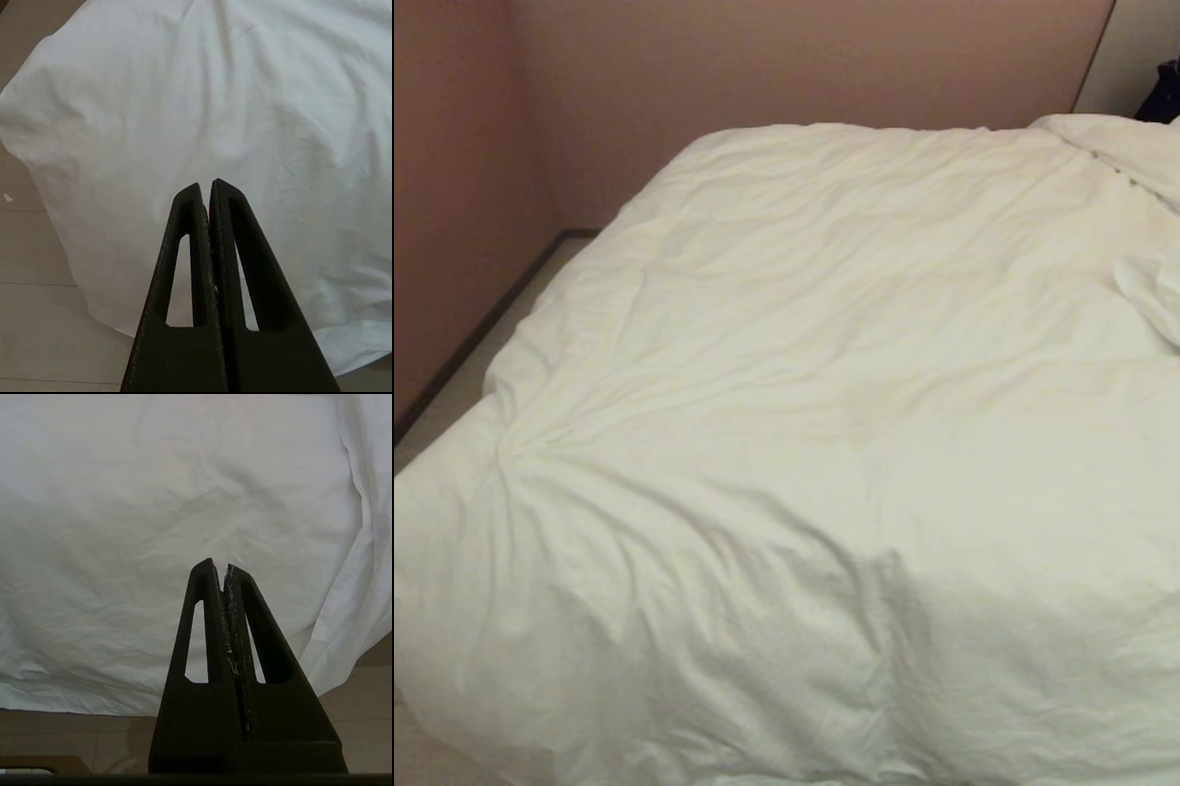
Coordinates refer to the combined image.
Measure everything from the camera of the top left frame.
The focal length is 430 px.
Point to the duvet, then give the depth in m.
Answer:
(306, 137), 0.416 m

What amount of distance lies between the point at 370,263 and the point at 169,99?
276 millimetres

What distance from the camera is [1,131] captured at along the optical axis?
1.654 ft

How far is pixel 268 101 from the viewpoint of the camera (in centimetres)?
41.4

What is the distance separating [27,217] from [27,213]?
0.012 meters

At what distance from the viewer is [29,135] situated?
492mm

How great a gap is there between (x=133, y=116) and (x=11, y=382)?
58.7cm

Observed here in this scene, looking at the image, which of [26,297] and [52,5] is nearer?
[26,297]

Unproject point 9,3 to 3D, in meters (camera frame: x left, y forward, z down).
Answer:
(0.773, 1.763, -0.795)

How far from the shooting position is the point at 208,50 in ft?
1.372

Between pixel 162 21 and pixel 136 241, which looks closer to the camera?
pixel 162 21

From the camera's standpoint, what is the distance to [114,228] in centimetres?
48.9

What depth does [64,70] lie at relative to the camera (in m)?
0.446

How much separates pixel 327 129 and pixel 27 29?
5.043ft

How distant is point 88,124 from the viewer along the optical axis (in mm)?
450

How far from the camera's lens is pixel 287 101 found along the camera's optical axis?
1.352 ft

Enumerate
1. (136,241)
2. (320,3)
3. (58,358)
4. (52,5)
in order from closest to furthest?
(320,3)
(136,241)
(58,358)
(52,5)

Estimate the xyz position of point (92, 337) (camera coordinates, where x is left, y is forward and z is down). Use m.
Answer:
(0.198, 0.803, 0.270)
